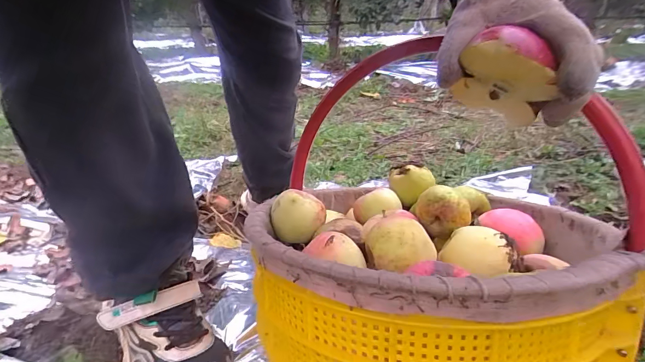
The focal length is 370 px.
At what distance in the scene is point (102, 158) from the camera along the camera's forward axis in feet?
1.043

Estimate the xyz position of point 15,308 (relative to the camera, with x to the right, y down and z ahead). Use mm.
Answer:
(-438, 181, 526)

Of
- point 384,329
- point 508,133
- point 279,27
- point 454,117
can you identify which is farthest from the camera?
point 454,117

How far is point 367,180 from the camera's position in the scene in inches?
41.29

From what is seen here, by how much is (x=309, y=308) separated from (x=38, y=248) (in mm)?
700

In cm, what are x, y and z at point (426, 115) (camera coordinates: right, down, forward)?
(51.1, -32.5, 181.8)

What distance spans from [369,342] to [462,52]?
0.228 metres

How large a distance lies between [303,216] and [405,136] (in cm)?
113.4

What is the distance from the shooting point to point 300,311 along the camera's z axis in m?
0.296

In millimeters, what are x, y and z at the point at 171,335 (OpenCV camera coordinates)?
(-163, 167, 399)

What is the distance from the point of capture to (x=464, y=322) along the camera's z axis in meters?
0.242

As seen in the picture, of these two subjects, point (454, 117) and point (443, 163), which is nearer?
point (443, 163)

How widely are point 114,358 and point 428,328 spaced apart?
0.371m

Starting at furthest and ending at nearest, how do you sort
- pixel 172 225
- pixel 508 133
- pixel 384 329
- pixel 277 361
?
pixel 508 133, pixel 172 225, pixel 277 361, pixel 384 329

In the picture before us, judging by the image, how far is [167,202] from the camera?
38.1cm

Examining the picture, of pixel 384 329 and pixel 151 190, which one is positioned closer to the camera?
pixel 384 329

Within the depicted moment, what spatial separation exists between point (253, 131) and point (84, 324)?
0.394m

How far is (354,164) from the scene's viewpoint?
3.930ft

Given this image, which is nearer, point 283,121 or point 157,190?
point 157,190

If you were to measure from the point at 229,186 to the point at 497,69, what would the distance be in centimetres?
97.9

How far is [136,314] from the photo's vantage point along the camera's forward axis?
0.388 metres

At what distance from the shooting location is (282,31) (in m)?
0.575

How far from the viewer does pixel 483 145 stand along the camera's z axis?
1369 millimetres
